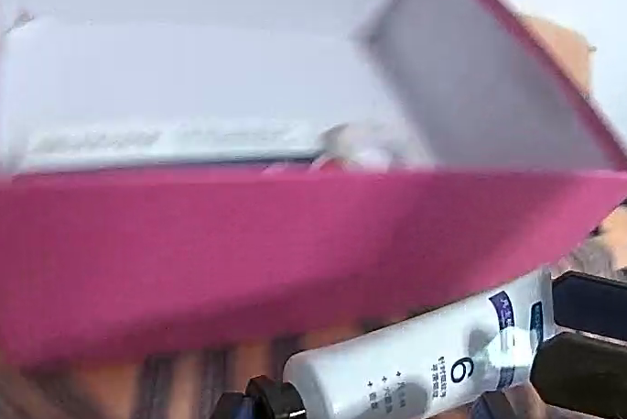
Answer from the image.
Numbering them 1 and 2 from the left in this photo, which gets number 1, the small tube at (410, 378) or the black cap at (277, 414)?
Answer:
The black cap
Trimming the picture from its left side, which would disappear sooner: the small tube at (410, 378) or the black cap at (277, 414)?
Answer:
The black cap
